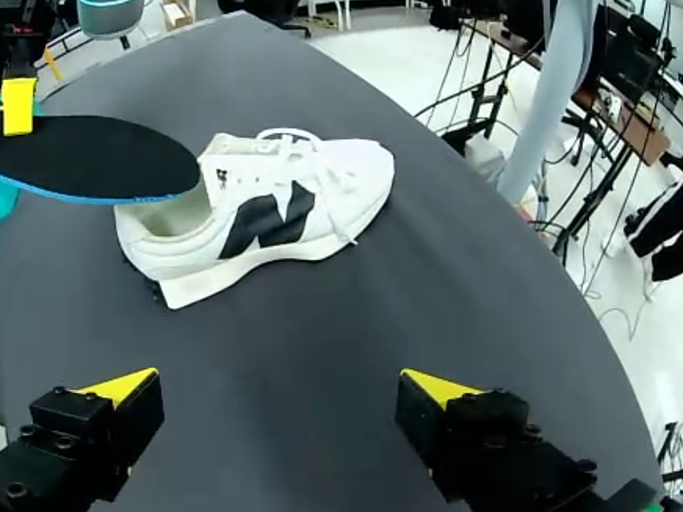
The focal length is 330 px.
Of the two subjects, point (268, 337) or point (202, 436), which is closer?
point (202, 436)

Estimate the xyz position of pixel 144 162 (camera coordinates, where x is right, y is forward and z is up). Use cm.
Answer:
(-13.8, 19.9, 6.8)

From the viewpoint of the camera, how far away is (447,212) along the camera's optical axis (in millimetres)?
373

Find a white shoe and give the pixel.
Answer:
(260, 213)

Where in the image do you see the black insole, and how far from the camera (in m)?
(43, 151), 0.135 m

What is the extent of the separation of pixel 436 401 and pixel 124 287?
0.338 m

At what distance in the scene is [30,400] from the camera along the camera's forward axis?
0.700ft

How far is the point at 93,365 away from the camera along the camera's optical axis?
25.0 cm

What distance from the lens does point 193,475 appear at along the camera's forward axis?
210mm

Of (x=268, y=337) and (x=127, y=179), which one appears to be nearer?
(x=127, y=179)

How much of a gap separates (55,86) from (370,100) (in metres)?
1.018

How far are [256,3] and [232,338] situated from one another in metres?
2.497

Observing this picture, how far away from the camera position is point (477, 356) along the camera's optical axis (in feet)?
0.923

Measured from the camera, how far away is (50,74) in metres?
1.907

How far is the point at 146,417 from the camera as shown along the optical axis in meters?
0.079

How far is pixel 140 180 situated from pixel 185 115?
0.378m

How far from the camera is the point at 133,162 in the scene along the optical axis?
0.191 meters

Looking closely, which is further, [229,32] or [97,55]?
[97,55]

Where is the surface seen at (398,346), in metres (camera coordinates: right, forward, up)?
(0.053, 0.285, -0.080)
